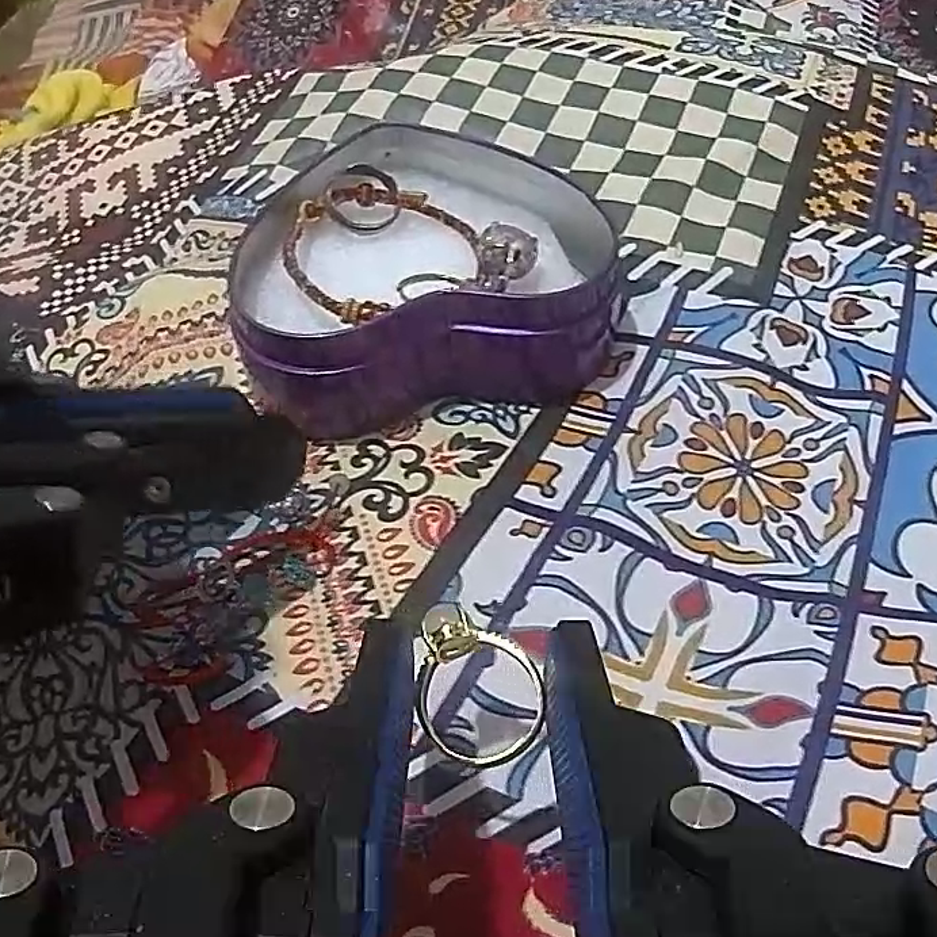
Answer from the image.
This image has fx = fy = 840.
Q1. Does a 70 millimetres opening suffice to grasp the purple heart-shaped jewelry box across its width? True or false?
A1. False

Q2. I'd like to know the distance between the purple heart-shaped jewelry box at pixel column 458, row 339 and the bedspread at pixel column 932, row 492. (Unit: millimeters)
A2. 123 millimetres

